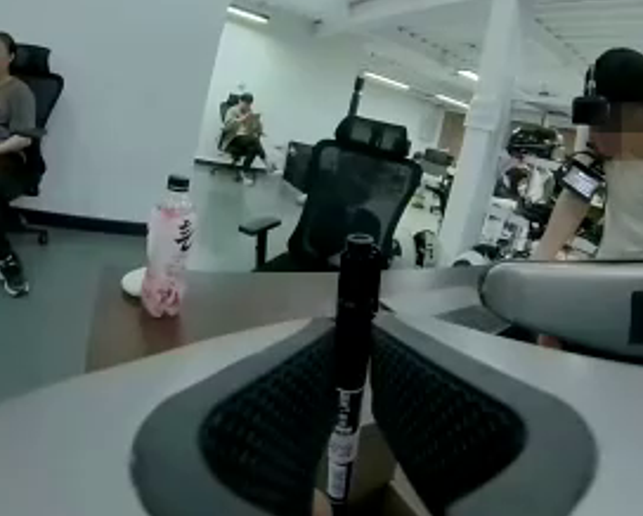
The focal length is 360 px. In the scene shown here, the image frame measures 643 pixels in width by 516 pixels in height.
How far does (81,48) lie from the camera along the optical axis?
66.97 inches

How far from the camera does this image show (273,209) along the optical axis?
3915 mm

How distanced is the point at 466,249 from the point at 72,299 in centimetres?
245.5

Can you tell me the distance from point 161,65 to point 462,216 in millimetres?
2303

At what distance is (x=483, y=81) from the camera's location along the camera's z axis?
2.174 meters

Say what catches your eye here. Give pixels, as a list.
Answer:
- black pen (353, 356)

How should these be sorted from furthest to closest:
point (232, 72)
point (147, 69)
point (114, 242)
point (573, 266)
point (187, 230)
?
point (232, 72) > point (114, 242) > point (147, 69) > point (187, 230) > point (573, 266)

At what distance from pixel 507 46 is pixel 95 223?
309.5 centimetres

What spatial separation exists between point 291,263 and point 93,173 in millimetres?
1521

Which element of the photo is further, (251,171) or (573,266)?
(251,171)

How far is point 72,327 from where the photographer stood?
1466 mm

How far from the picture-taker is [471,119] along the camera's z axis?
229.4cm

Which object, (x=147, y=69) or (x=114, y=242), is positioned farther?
(x=114, y=242)

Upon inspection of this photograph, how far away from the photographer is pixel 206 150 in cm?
457.8

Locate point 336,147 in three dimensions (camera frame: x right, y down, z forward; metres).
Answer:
(0.068, -0.499, 1.585)

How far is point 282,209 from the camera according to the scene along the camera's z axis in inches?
156.81

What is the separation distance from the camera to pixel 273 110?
15.654ft

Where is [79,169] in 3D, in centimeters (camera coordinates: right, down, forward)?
(-156.1, -47.4, 203.4)
